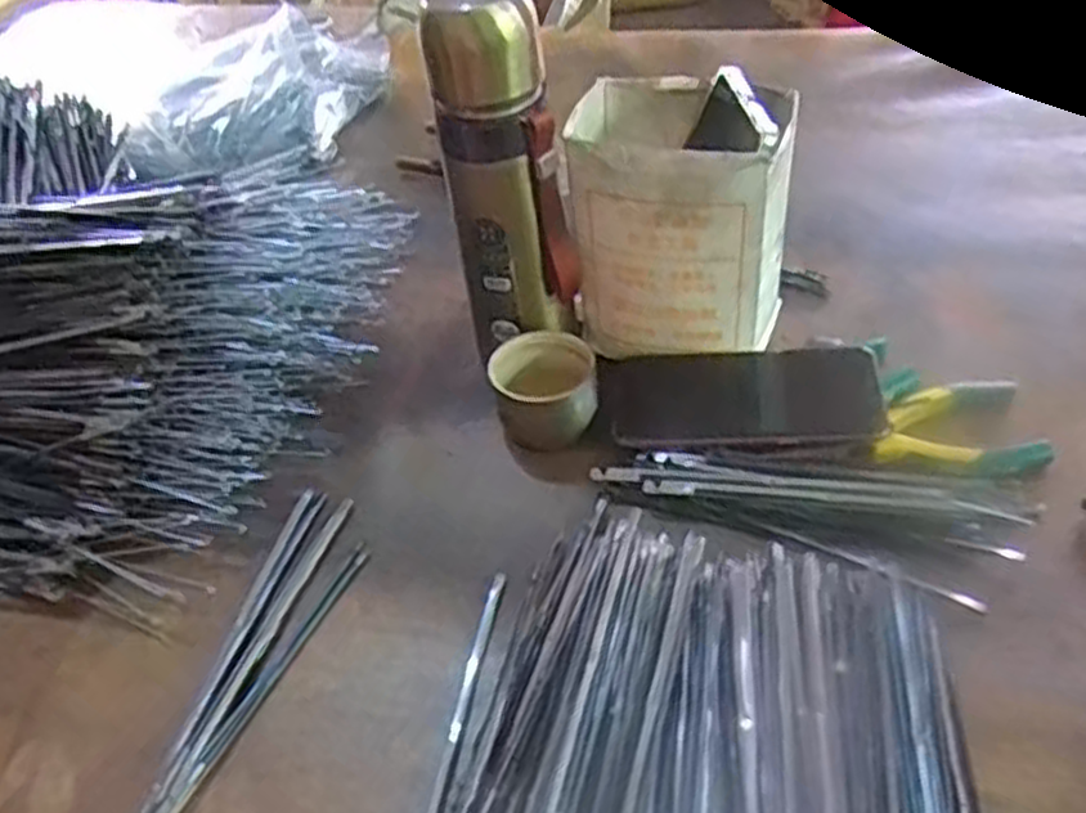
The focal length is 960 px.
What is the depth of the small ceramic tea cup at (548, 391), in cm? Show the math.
Edge pixels: (541, 330), (541, 452)
Real span ≈ 7.4 cm
Span in pixels = 452 - 330 = 122 px
Distance = focal length · real span / span in pixels = 960 · 7.4 / 122 = 58.2 cm
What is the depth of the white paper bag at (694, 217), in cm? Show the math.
Edge pixels: (680, 76), (680, 354)
Real span ≈ 17.2 cm
Span in pixels = 354 - 76 = 278 px
Distance = focal length · real span / span in pixels = 960 · 17.2 / 278 = 59.4 cm
